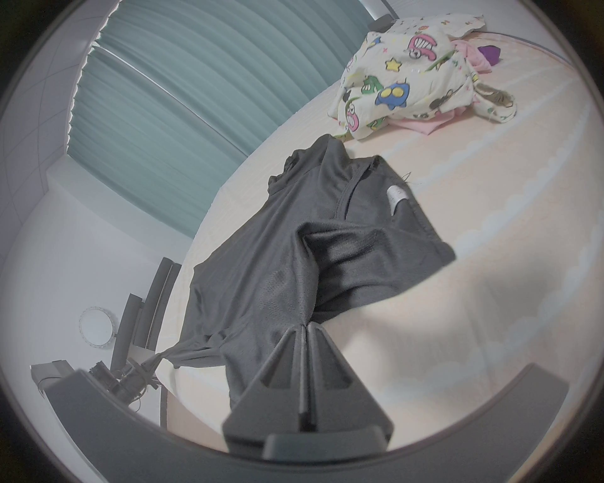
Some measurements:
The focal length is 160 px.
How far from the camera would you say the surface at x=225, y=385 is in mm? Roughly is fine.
163 mm
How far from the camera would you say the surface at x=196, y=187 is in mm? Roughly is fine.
1672 mm
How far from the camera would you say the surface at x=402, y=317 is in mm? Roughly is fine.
100 mm
